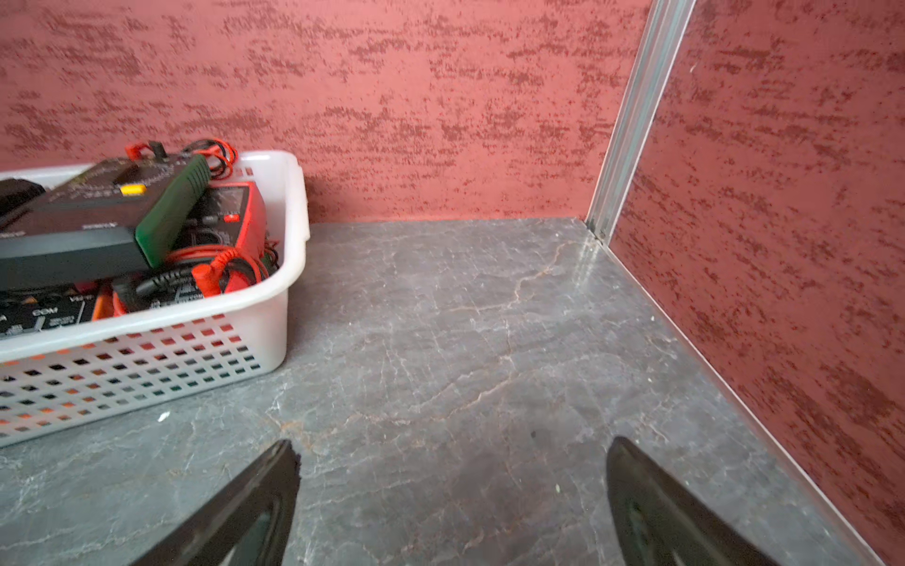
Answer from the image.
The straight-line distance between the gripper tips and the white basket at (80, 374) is 24.1 centimetres.
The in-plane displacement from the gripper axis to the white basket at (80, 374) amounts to 22.2 centimetres to the left and 4.6 centimetres down.
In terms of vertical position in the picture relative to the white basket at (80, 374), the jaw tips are further down.
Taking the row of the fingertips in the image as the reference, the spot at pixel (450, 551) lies below it.
